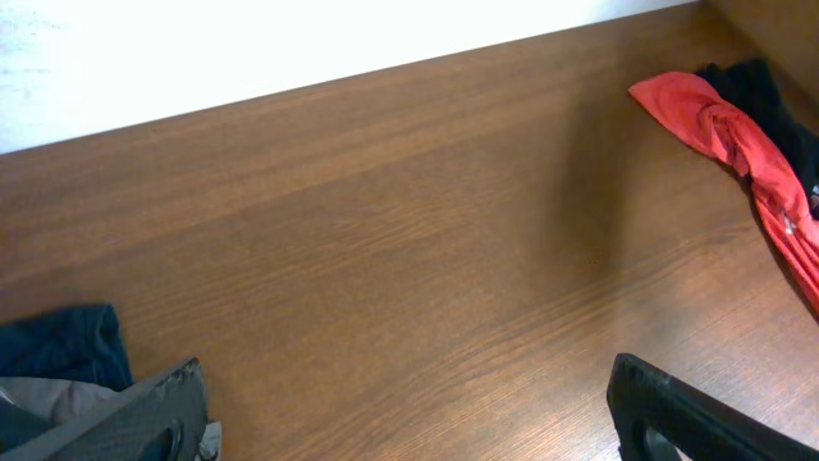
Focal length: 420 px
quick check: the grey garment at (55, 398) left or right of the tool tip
Left.
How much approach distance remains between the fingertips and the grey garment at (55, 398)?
152 millimetres.
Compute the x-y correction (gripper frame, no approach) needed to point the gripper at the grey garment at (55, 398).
268 millimetres to the left, 178 millimetres down.
